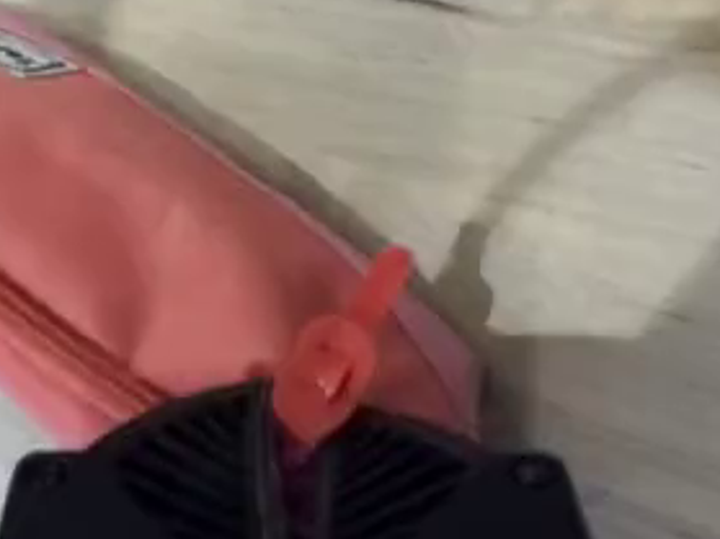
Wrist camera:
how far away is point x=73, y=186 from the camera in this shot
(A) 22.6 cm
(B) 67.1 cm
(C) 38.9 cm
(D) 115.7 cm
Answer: (A)
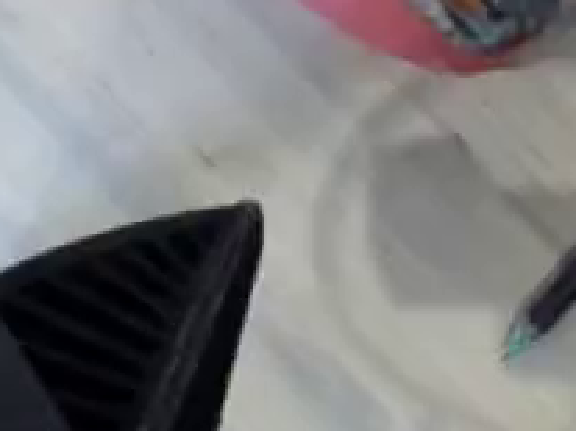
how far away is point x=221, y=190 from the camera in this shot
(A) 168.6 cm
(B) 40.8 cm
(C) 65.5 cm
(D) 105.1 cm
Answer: (B)
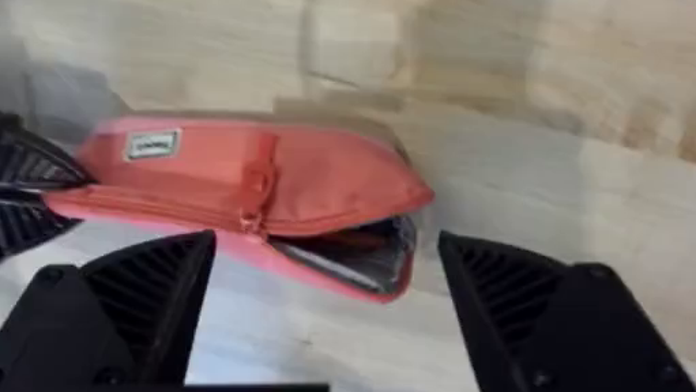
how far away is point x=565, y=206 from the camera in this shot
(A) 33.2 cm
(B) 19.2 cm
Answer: (A)
